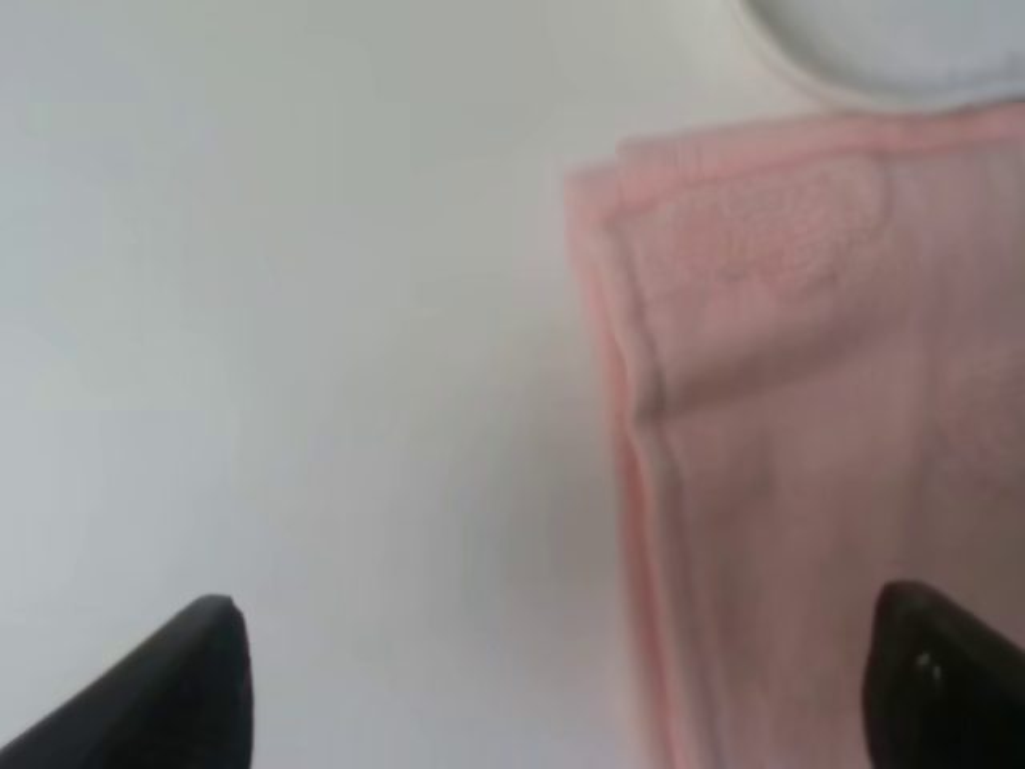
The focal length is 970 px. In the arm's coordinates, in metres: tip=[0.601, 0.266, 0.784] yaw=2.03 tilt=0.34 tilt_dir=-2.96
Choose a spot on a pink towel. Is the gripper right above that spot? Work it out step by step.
Pink towel: pixel (806, 287)
Spot straight below the gripper: (514, 542)
Gap right in the picture ≈ 0.049 m
Gap up in the picture ≈ 0.044 m
Picture right, in the arm's axes = (cos(yaw), sin(yaw)) = (cos(2.03), sin(2.03)) = (-0.443, 0.896)
Picture up, in the arm's axes = (-sin(yaw), cos(yaw)) = (-0.896, -0.443)
Move = gap right * picture right + gap up * picture up = 0.049 * (-0.443, 0.896) + 0.044 * (-0.896, -0.443) = (-0.061, 0.024) m
New position = tip + move = (0.601, 0.266) + (-0.061, 0.024) = (0.540, 0.290) m
Distance to move = sqrt((-0.061)^2 + 0.024^2) = 0.066 m
Lined up (within 0.02 m)? 0.066 >= 0.02, so no
